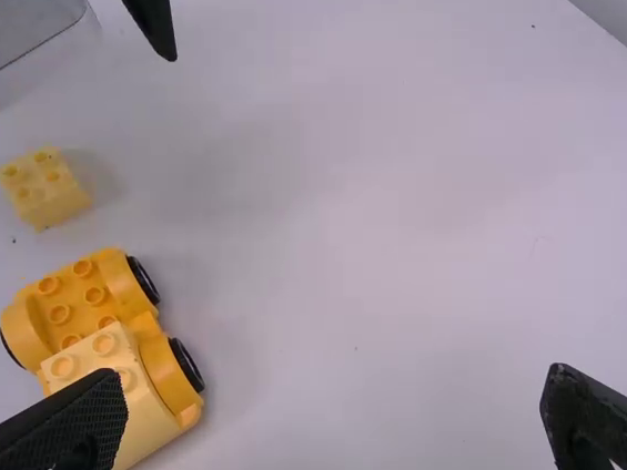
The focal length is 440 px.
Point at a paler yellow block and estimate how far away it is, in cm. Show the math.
Location: (40, 184)
Edges: (24, 156), (63, 221)
Span in the image = √((63 - 24)² + (221 - 156)²) = 76 px
Physical span ≈ 3.9 cm
Distance = focal length · physical span / span in the image = 440 · 3.9 / 76 = 22.6 cm
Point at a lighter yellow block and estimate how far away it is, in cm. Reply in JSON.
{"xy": [111, 347], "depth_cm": 16.7}
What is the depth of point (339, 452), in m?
0.191
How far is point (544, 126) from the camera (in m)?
0.291
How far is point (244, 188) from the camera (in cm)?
25.4
